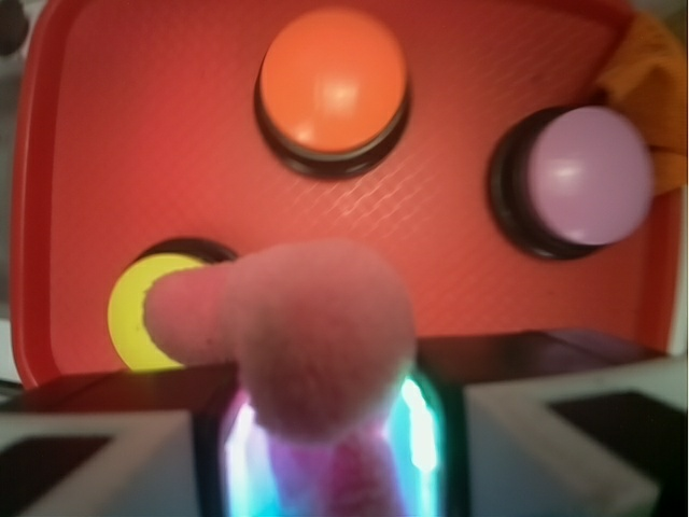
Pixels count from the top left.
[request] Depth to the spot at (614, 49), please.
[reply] 19.3 cm
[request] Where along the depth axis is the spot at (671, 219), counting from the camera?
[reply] 19.1 cm
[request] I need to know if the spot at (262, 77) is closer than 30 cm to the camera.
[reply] yes
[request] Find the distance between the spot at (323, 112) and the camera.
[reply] 16.8 cm
